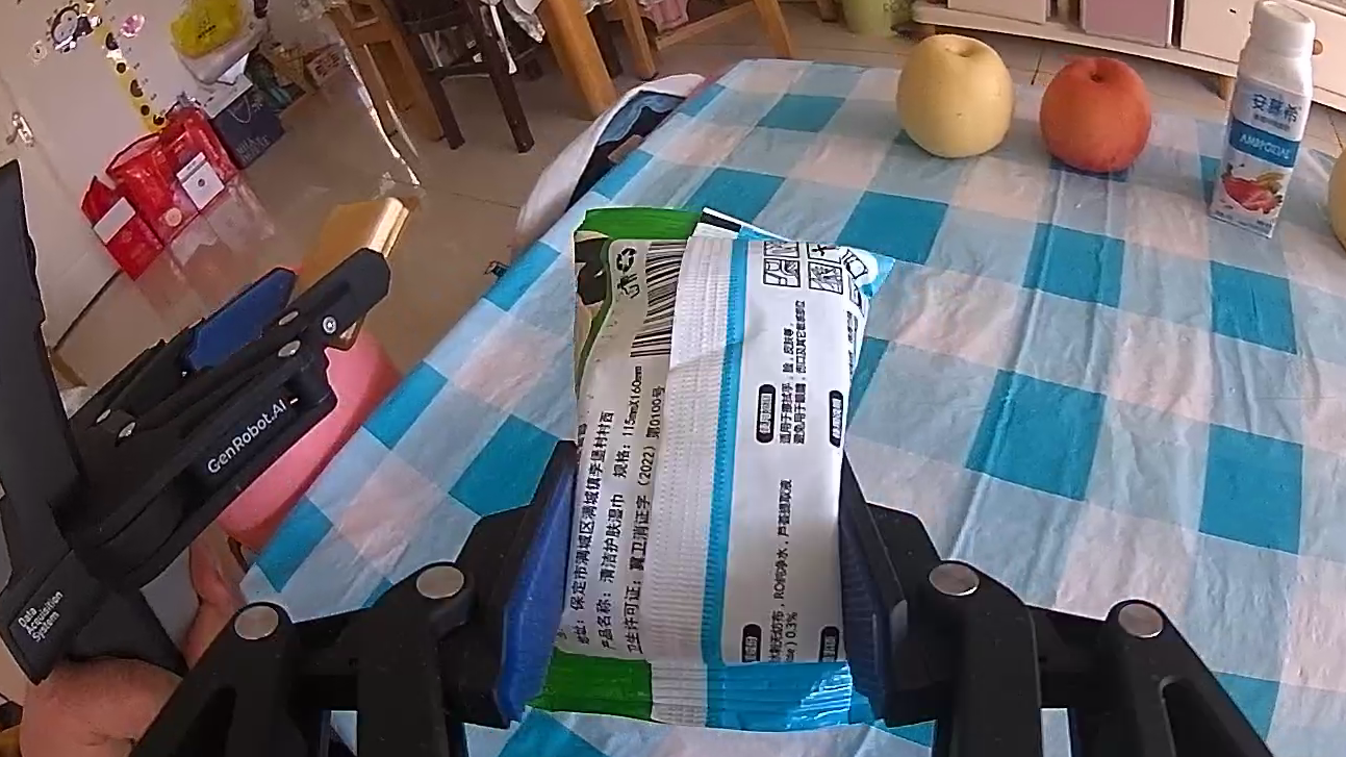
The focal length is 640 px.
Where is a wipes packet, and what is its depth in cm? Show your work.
Pixel: (715, 334)
Opposite edges: (580, 457), (839, 479)
Span in the image = √((839 − 580)² + (479 − 457)²) = 260 px
Real span ≈ 4.6 cm
Distance from the camera = focal length × real span / span in the image = 640 × 4.6 / 260 = 11.3 cm
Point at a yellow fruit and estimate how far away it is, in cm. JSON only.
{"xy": [953, 85], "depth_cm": 35.4}
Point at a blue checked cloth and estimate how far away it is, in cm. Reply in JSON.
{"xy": [1115, 396], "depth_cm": 24.8}
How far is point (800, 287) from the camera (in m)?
0.124
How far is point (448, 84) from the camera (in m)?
2.092
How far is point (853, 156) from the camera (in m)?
0.424
